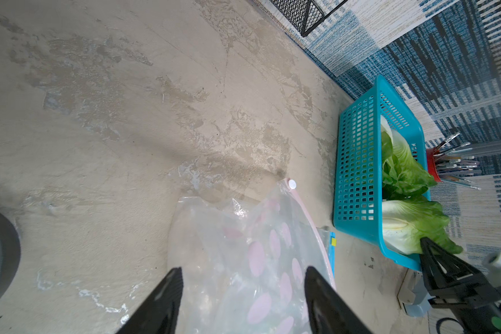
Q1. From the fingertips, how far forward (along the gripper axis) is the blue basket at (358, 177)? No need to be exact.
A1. Roughly 27 cm.

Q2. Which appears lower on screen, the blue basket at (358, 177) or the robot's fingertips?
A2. The robot's fingertips are lower in the 2D image.

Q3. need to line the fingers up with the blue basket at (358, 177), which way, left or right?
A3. The answer is right.

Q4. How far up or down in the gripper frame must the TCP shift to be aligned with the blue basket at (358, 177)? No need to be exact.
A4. Move the gripper 10 cm down.

